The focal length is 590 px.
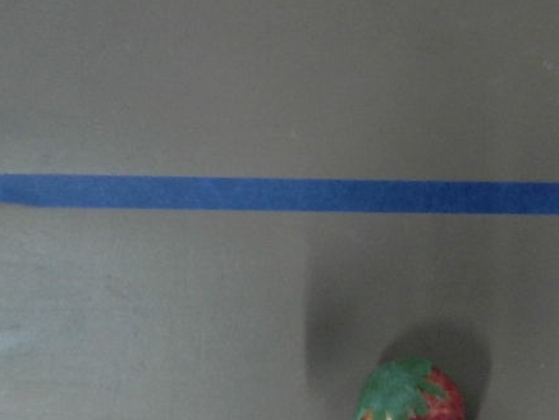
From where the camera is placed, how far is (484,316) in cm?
18.2

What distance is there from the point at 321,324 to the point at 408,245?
0.121 ft

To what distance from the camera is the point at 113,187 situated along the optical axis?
18.4 centimetres

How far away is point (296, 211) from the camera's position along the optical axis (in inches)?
7.16

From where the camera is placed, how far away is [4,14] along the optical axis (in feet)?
0.59

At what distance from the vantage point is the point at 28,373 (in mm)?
192

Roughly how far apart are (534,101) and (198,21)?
0.10 meters

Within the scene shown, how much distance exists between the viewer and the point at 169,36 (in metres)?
0.18

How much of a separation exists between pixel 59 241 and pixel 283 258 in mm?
69

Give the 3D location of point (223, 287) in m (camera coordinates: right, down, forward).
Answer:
(-0.018, 0.024, 0.186)

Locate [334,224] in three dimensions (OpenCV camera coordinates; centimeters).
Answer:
(1.7, 0.5, 18.2)

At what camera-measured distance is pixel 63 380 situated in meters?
0.19

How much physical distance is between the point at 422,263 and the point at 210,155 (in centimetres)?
7.3

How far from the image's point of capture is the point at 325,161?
7.09 inches

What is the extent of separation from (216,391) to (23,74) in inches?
4.42

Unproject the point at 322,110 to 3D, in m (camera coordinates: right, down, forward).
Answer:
(0.013, -0.029, 0.179)

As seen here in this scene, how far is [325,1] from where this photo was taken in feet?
0.58
